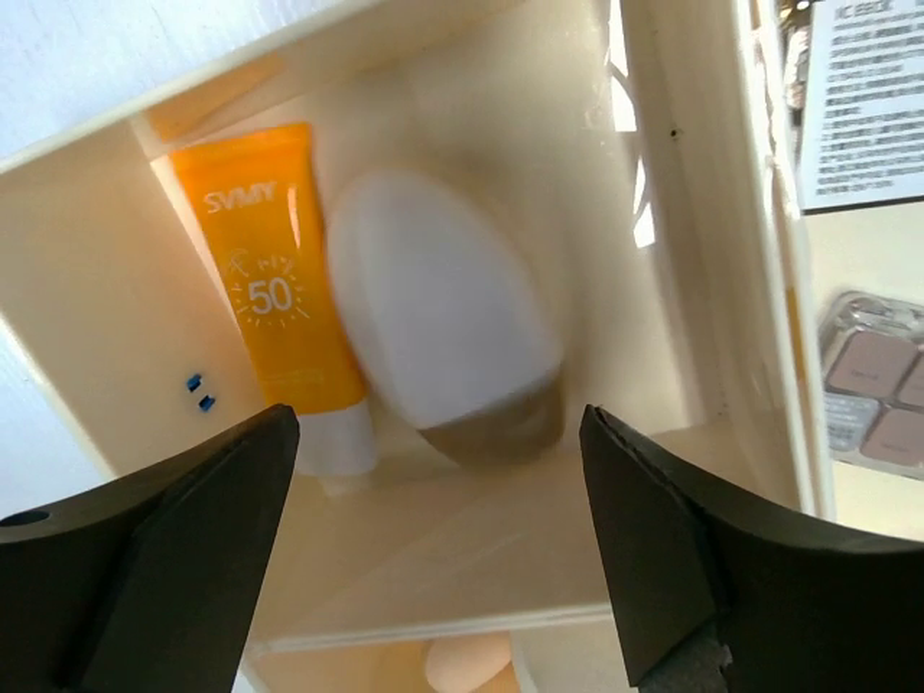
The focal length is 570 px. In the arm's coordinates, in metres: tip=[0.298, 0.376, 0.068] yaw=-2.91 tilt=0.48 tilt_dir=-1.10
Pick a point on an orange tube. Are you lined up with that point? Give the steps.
Orange tube: at (273, 303)
Where the gripper would land: (462, 344)
Gap right in the picture ≈ -0.057 m
Gap up in the picture ≈ 0.018 m
Picture right, in the arm's axes = (cos(yaw), sin(yaw)) = (cos(-2.91), sin(-2.91)) = (-0.973, -0.230)
Picture up, in the arm's axes = (-sin(yaw), cos(yaw)) = (0.230, -0.973)
Move = gap right × picture right + gap up × picture up = -0.057 × (-0.973, -0.230) + 0.018 × (0.230, -0.973) = (0.060, -0.004) m
Target = tip + move = (0.298, 0.376) + (0.060, -0.004) = (0.358, 0.372) m
Distance to move = √(0.060² + (-0.004)²) = 0.060 m
Lined up (within 0.02 m)? 0.060 ≥ 0.02, so no
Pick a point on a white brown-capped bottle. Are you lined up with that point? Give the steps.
White brown-capped bottle: at (435, 325)
Where the gripper would land: (462, 344)
Gap right in the picture ≈ -0.010 m
Gap up in the picture ≈ 0.006 m
Picture right, in the arm's axes = (cos(yaw), sin(yaw)) = (cos(-2.91), sin(-2.91)) = (-0.973, -0.230)
Picture up, in the arm's axes = (-sin(yaw), cos(yaw)) = (0.230, -0.973)
Move = gap right × picture right + gap up × picture up = -0.010 × (-0.973, -0.230) + 0.006 × (0.230, -0.973) = (0.011, -0.004) m
Target = tip + move = (0.298, 0.376) + (0.011, -0.004) = (0.309, 0.372) m
Distance to move = √(0.011² + (-0.004)²) = 0.012 m
Lined up (within 0.02 m)? 0.012 < 0.02, so yes
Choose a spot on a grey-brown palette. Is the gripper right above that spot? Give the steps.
Grey-brown palette: at (874, 390)
Where the gripper would land: (462, 344)
Gap right in the picture ≈ 0.127 m
Gap up in the picture ≈ -0.002 m
Picture right, in the arm's axes = (cos(yaw), sin(yaw)) = (cos(-2.91), sin(-2.91)) = (-0.973, -0.230)
Picture up, in the arm's axes = (-sin(yaw), cos(yaw)) = (0.230, -0.973)
Move = gap right × picture right + gap up × picture up = 0.127 × (-0.973, -0.230) + (-0.002) × (0.230, -0.973) = (-0.124, -0.027) m
Target = tip + move = (0.298, 0.376) + (-0.124, -0.027) = (0.174, 0.349) m
Distance to move = √((-0.124)² + (-0.027)²) = 0.127 m
Lined up (within 0.02 m)? 0.127 ≥ 0.02, so no
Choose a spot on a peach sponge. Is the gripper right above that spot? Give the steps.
Peach sponge: at (471, 666)
Where the gripper would land: (462, 344)
Gap right in the picture ≈ 0.009 m
Gap up in the picture ≈ -0.112 m
Picture right, in the arm's axes = (cos(yaw), sin(yaw)) = (cos(-2.91), sin(-2.91)) = (-0.973, -0.230)
Picture up, in the arm's axes = (-sin(yaw), cos(yaw)) = (0.230, -0.973)
Move = gap right × picture right + gap up × picture up = 0.009 × (-0.973, -0.230) + (-0.112) × (0.230, -0.973) = (-0.035, 0.107) m
Target = tip + move = (0.298, 0.376) + (-0.035, 0.107) = (0.263, 0.483) m
Distance to move = √((-0.035)² + 0.107²) = 0.113 m
Lined up (within 0.02 m)? 0.113 ≥ 0.02, so no
